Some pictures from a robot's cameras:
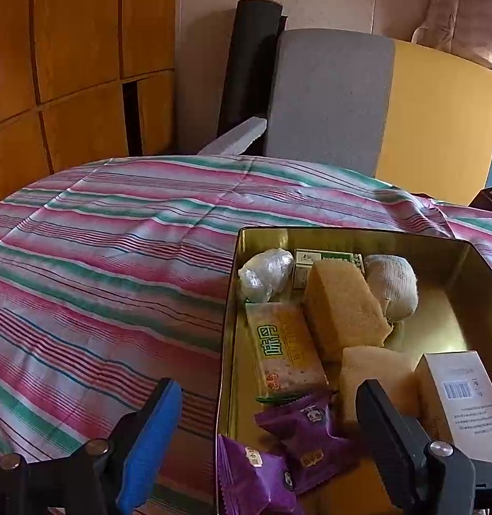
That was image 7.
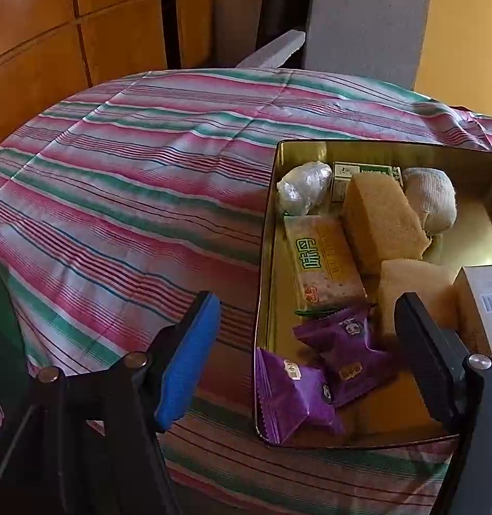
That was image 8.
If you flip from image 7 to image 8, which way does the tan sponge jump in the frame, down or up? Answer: up
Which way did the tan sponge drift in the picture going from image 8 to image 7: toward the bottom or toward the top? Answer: toward the bottom
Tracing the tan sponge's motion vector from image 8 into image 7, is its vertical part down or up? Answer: down
